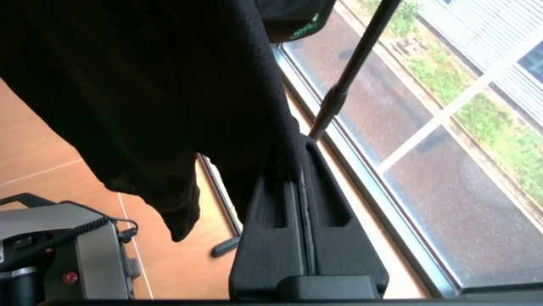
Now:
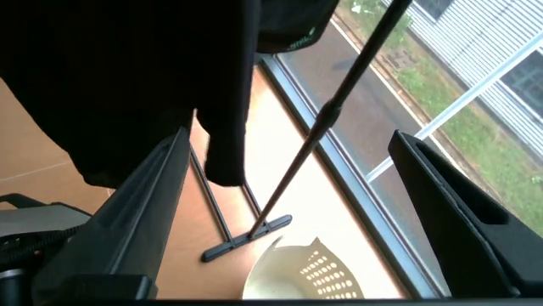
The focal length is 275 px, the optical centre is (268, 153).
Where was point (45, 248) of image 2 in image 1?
[56, 246]
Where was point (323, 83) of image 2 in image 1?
[330, 73]
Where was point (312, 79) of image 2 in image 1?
[319, 69]
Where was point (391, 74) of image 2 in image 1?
[401, 62]
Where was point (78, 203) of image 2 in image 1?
[88, 201]
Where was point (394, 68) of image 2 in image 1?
[405, 56]
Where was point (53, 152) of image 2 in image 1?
[62, 151]
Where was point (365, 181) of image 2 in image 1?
[375, 170]
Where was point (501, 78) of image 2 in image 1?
[518, 61]
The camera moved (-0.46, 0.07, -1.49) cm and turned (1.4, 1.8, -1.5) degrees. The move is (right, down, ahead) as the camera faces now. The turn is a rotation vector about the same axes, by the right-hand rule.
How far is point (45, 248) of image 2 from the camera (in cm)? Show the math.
Same point in image 1: (56, 246)
Lens distortion: small
Without the rotation = (56, 246) rotated by (-1.4, -1.8, 1.5) degrees = (37, 250)
Parallax in x = 37 - 45 = -8 px, too small to triangulate
Depth by eye ≈ 72.9 cm
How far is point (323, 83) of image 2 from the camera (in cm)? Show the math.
Same point in image 1: (330, 73)
Lens distortion: small
Without the rotation = (330, 73) rotated by (-1.4, -1.8, 1.5) degrees = (323, 82)
Parallax in y = 82 - 83 = -1 px, too small to triangulate
Depth by eye ≈ 138.6 cm
